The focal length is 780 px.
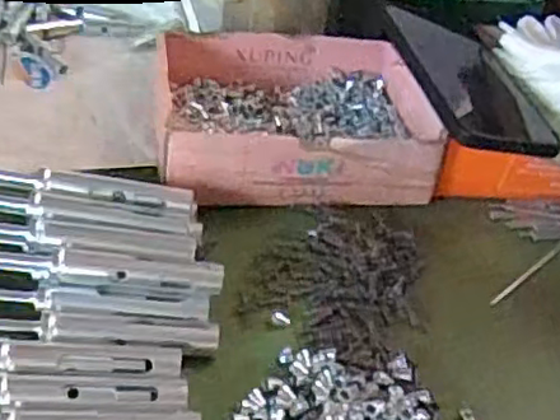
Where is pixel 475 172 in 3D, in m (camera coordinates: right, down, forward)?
(0.127, -0.024, 0.502)

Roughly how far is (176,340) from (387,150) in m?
0.17

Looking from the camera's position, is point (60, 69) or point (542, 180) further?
point (60, 69)

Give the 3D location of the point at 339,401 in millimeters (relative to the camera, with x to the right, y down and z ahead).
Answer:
(29, 94, 382)

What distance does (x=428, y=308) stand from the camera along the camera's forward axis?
439 mm

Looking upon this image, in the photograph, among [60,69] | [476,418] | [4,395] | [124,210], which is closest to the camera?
[4,395]

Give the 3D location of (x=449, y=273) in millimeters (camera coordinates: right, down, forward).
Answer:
(101, 38, 462)

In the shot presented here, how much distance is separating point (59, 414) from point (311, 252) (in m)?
0.17

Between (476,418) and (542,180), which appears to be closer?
(476,418)

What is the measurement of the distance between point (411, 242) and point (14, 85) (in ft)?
0.99

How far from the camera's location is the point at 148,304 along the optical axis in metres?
0.40

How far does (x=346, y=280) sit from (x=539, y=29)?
0.894ft

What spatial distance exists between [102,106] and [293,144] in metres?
0.17

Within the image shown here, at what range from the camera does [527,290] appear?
461mm

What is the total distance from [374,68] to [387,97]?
2.9 cm

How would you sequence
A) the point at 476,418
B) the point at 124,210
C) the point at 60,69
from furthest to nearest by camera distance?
the point at 60,69, the point at 124,210, the point at 476,418

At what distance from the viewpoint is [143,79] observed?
575 millimetres

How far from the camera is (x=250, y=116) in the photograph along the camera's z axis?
545 mm

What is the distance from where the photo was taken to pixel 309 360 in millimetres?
400

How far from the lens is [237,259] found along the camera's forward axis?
17.55 inches

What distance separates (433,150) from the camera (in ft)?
1.56

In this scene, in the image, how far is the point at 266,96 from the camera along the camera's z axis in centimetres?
56.4

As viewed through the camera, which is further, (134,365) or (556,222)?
(556,222)
